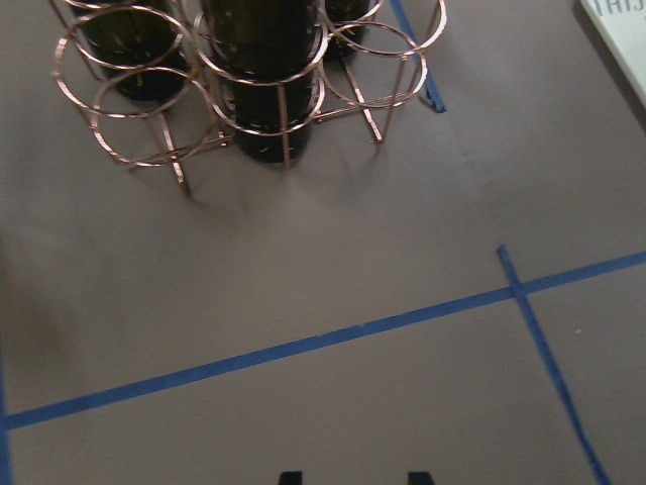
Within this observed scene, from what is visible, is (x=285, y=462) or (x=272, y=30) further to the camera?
(x=285, y=462)

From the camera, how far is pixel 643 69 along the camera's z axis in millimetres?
465

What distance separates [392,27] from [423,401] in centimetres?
33.9

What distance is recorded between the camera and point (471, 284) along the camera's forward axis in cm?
38.1

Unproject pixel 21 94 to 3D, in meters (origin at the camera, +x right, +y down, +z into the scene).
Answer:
(-0.265, -0.132, 0.410)

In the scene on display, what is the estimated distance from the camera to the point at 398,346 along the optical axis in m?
0.36

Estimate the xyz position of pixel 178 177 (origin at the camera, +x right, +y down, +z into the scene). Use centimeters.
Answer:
(-12.1, -5.7, 39.3)

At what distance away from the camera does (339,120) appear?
424 millimetres

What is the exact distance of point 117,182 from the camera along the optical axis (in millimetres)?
390

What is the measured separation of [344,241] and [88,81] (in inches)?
10.68

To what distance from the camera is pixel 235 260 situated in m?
0.38

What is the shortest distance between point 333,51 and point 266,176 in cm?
13.9

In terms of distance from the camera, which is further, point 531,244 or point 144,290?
point 531,244

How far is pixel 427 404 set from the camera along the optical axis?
34.7 cm

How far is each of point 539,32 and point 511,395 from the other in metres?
0.36

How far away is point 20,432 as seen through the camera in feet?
1.06

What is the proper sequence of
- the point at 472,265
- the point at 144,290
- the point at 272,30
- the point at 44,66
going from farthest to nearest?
the point at 44,66, the point at 472,265, the point at 144,290, the point at 272,30

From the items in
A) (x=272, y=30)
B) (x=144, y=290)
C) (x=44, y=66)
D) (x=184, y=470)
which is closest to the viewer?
(x=272, y=30)

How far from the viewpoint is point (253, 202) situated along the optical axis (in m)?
0.39

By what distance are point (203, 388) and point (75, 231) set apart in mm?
163

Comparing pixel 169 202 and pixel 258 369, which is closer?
pixel 258 369

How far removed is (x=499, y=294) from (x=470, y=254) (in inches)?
1.55

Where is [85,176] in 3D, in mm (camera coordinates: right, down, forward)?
(-198, -57, 390)
